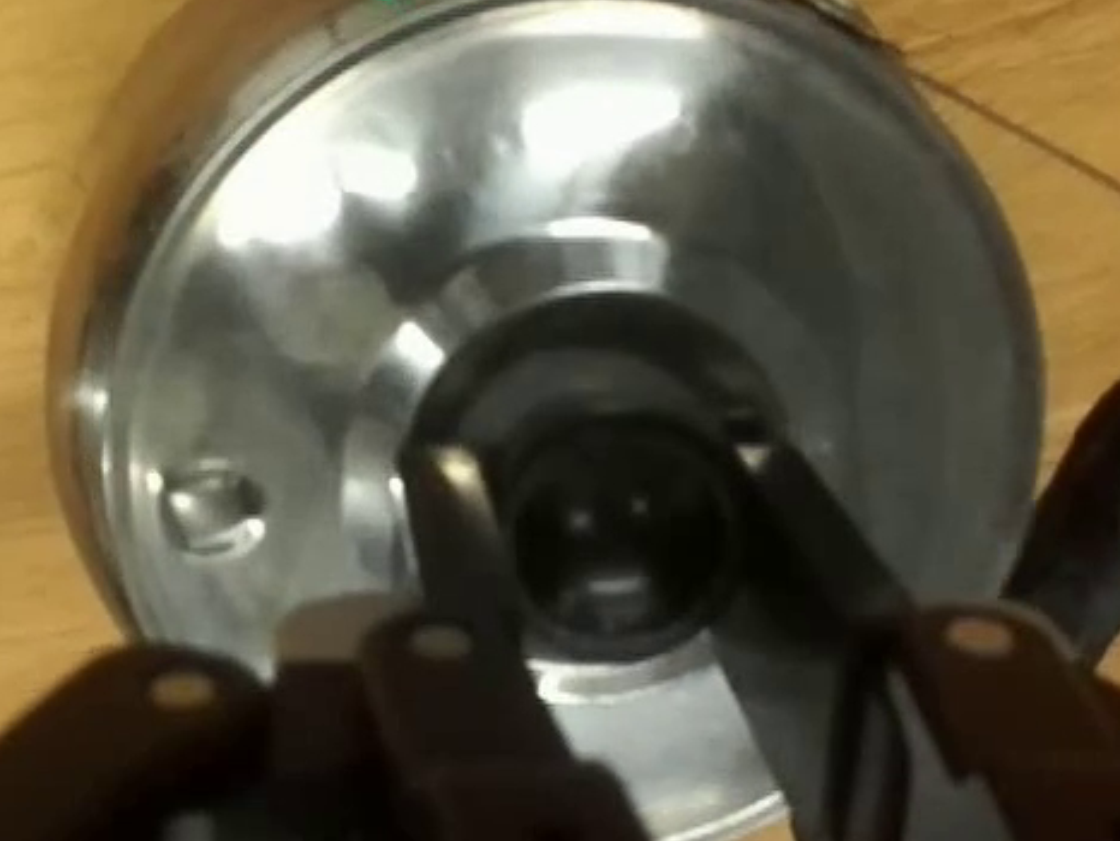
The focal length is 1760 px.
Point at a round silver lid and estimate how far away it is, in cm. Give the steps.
Position in the image: (566, 121)
Endpoints: (63, 305), (1001, 217)
Size in the image = sqrt((1001 - 63)^2 + (305 - 217)^2) = 942 px
Actual size ≈ 9.7 cm
Distance from the camera = focal length * actual size / size in the image = 1760 * 9.7 / 942 = 18.1 cm
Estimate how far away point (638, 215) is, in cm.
17.5
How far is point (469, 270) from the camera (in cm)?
17.4
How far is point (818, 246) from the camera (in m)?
0.18
